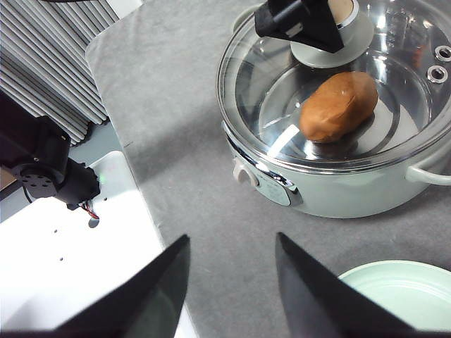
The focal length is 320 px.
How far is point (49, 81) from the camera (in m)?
1.382
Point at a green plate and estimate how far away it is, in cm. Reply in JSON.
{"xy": [411, 289], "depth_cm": 31.7}
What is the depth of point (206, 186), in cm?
45.2
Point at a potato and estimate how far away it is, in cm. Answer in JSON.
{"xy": [343, 101], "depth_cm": 32.6}
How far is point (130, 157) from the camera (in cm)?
52.1
